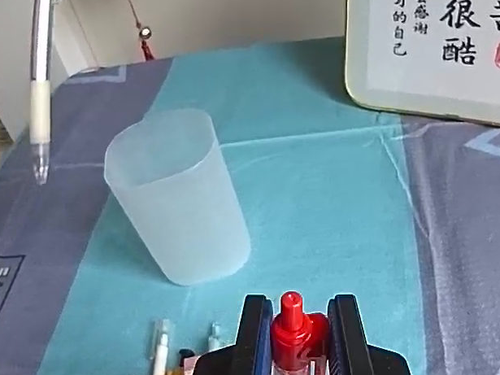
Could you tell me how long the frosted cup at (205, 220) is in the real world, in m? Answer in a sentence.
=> The object referred to as the frosted cup at (205, 220) is roughly 0.115 m long.
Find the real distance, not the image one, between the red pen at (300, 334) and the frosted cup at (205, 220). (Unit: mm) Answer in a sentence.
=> A straight line from the red pen at (300, 334) to the frosted cup at (205, 220) would be 189 mm long.
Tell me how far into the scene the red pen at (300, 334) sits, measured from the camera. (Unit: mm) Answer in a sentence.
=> The range from the camera to the red pen at (300, 334) is 116 mm.
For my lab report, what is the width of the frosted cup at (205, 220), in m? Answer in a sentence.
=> In reality, the frosted cup at (205, 220) is 0.065 m wide.
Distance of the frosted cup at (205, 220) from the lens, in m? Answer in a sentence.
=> From the viewpoint of this photo, the frosted cup at (205, 220) is 0.296 m away.
